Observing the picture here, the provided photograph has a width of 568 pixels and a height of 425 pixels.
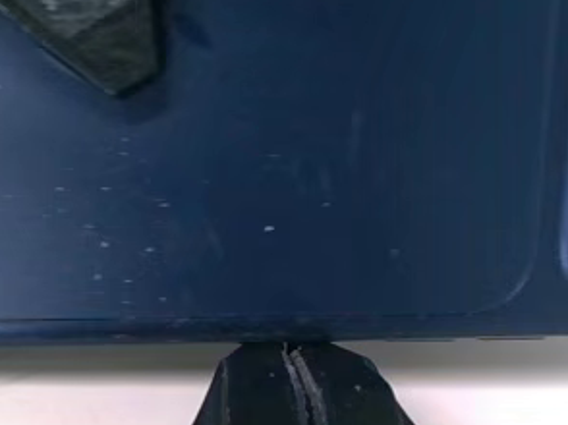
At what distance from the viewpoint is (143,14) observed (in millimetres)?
80

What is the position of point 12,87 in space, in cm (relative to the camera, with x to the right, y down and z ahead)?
(-3.0, -1.4, 8.3)

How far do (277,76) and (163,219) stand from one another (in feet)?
0.069

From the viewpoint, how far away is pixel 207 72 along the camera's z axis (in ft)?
0.289

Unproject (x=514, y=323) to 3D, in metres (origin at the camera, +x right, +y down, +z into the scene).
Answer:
(0.029, 0.014, 0.098)

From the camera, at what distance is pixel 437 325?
9.4 cm

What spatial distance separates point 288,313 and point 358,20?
0.035m

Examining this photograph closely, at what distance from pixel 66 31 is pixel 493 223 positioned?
0.183 ft

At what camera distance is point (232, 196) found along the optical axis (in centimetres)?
8.9

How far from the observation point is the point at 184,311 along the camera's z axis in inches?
3.38

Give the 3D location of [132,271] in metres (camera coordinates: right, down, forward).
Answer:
(-0.017, 0.007, 0.085)

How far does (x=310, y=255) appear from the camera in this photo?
0.090 metres

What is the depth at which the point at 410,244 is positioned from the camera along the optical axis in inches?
3.72

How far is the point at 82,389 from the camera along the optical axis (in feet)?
0.291

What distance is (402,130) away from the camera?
0.312 ft

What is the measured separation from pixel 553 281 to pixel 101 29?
0.063 m

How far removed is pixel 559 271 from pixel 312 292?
0.034 metres

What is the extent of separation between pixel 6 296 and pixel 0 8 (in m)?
0.030
